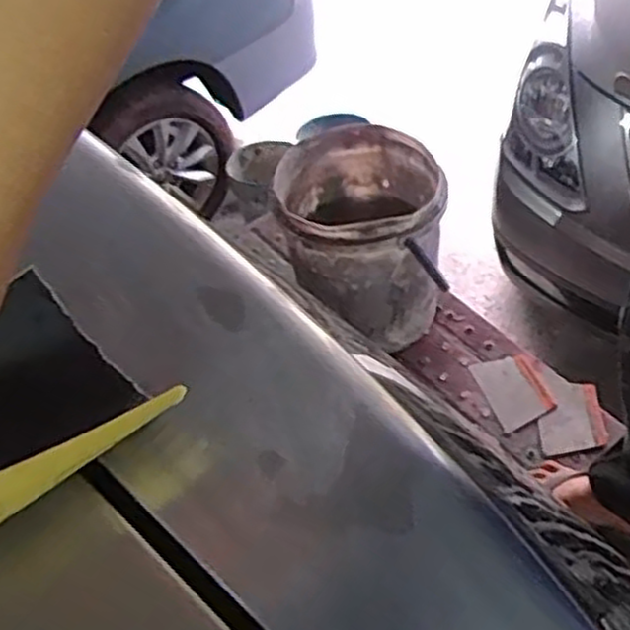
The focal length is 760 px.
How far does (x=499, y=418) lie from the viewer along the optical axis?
1.22 m

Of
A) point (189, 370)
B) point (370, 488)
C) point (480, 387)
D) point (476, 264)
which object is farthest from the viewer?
point (476, 264)

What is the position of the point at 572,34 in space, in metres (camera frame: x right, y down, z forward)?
(0.697, -0.762, 1.971)

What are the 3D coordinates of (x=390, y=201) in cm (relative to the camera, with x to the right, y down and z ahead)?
(14.2, -21.1, 140.5)

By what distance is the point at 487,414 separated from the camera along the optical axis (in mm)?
1226

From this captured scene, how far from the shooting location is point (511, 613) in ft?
0.87

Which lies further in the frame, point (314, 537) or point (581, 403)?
point (581, 403)

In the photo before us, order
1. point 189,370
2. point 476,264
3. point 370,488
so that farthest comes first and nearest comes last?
1. point 476,264
2. point 189,370
3. point 370,488

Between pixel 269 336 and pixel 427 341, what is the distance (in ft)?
3.40

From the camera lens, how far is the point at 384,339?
50.74 inches

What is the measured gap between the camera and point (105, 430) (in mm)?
272

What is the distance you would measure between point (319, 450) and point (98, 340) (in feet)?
0.34

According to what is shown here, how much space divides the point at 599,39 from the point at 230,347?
77.57 inches

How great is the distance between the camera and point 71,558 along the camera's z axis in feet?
0.89

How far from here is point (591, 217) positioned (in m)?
1.97

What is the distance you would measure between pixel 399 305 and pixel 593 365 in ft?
4.15

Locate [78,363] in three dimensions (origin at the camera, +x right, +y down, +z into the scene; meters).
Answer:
(-0.095, 0.019, 0.323)

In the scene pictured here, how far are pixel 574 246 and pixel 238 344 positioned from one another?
1.94 meters

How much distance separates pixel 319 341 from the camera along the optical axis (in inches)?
13.41

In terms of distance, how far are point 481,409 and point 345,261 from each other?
0.33 m

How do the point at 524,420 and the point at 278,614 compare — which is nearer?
the point at 278,614

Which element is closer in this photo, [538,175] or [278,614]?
[278,614]

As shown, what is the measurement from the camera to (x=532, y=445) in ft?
3.85
